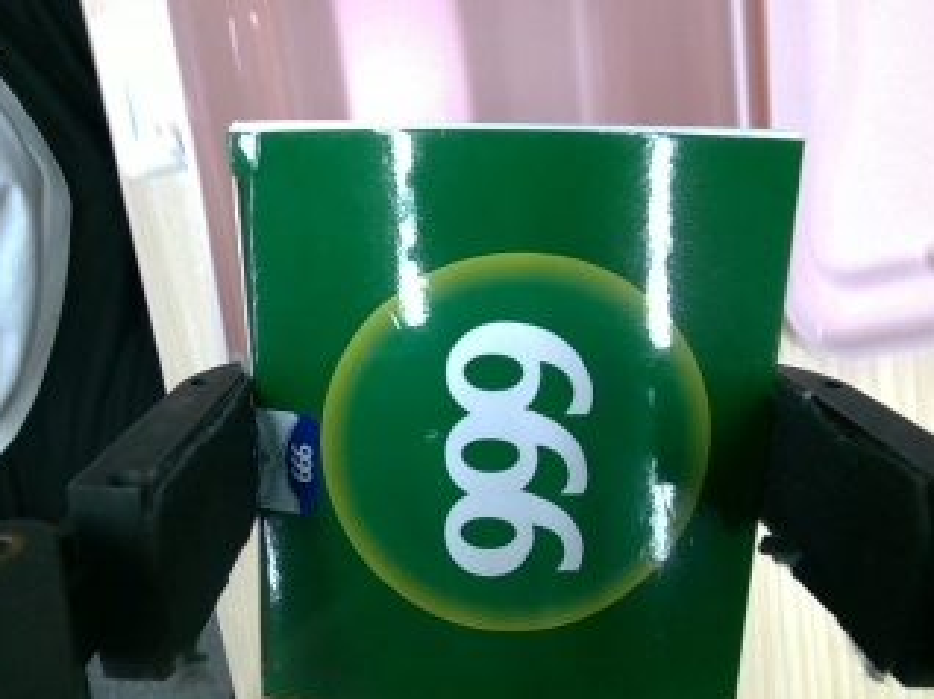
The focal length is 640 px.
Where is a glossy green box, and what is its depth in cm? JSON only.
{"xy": [518, 277], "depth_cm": 8.2}
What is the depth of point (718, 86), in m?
0.29
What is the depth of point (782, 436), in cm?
8.5
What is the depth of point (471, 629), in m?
0.09
